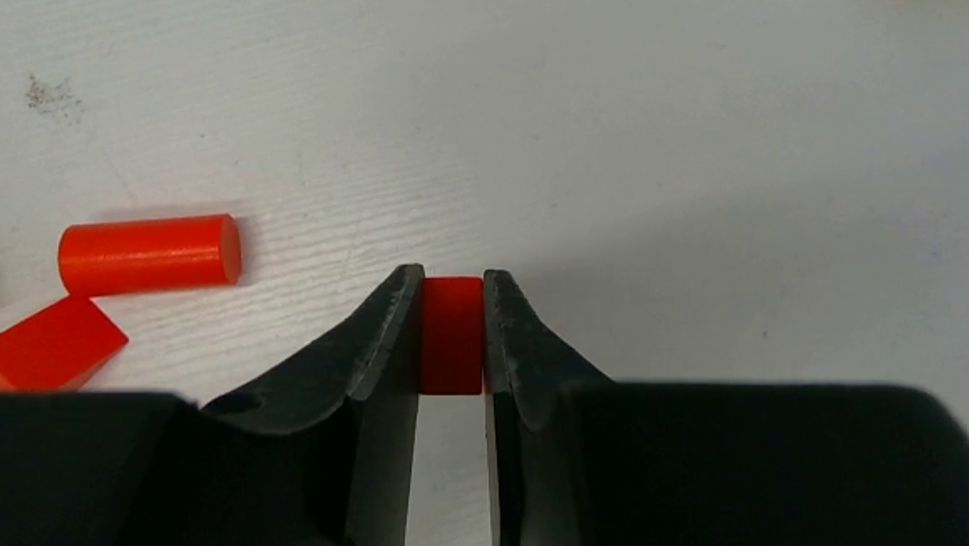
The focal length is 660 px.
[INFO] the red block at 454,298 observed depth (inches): 5
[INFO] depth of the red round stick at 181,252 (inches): 8
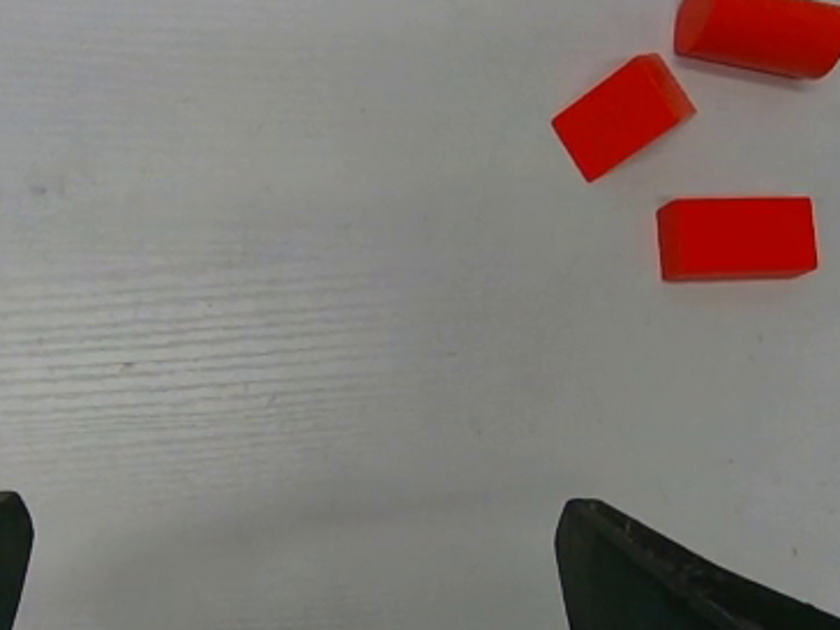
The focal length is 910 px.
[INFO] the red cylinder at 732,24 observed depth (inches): 11
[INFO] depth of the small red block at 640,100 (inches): 11
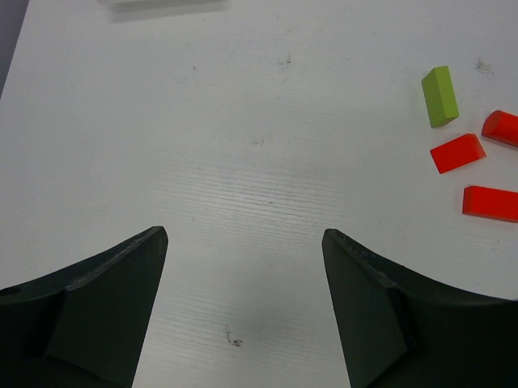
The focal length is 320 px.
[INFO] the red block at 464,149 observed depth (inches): 11
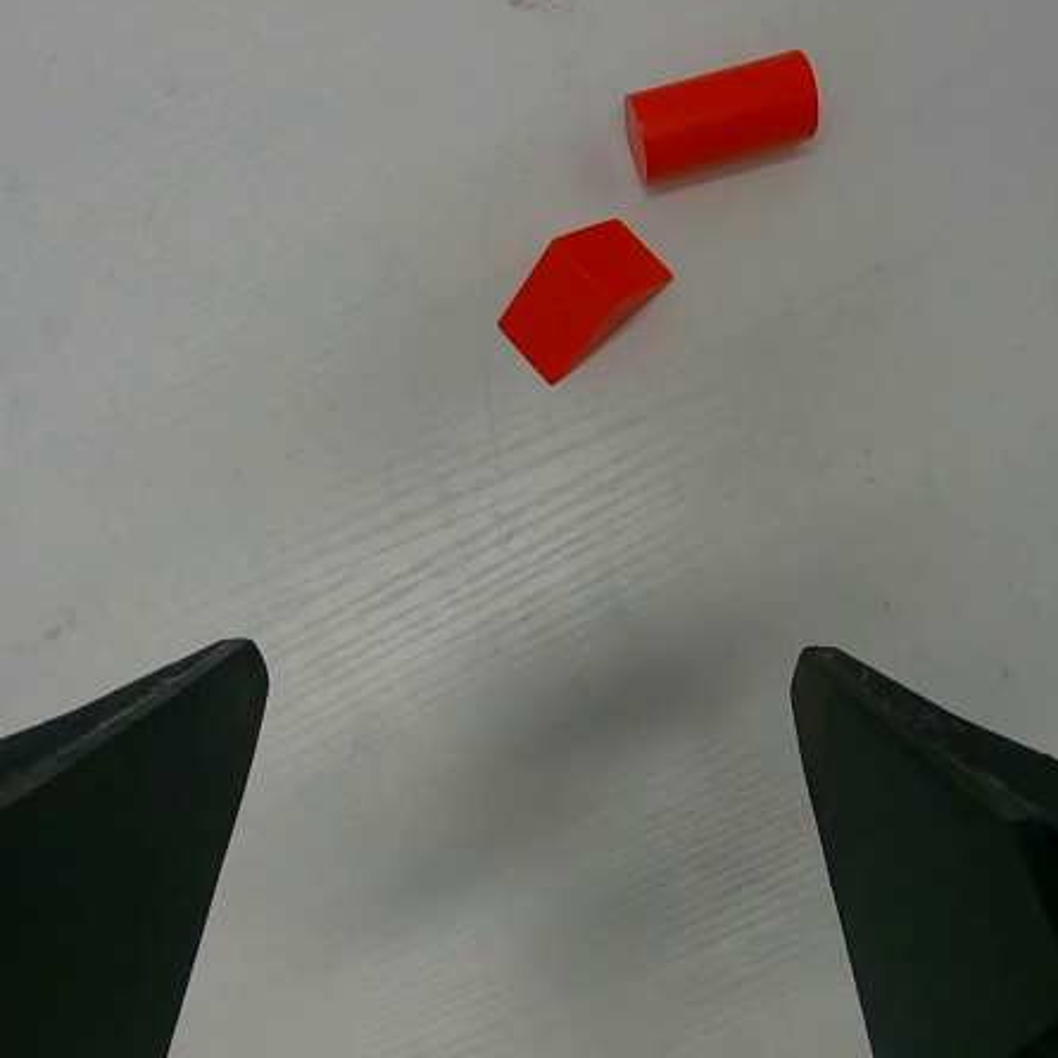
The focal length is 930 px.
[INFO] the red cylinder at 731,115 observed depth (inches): 10
